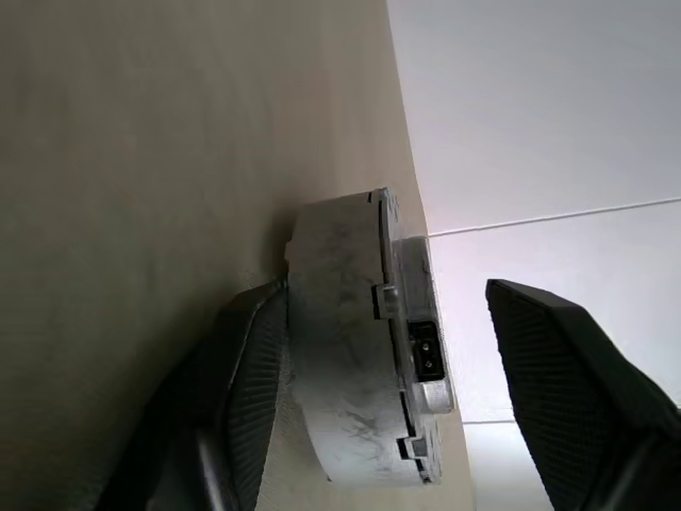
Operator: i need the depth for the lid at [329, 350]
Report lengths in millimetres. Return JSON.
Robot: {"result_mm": 102}
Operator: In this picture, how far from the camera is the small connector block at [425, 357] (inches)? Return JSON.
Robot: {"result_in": 4.2}
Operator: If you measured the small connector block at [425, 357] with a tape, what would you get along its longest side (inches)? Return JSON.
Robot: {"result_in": 0.6}
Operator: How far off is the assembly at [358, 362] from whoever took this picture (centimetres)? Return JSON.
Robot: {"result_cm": 10.0}
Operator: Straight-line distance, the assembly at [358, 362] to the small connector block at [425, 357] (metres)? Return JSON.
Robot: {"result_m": 0.018}
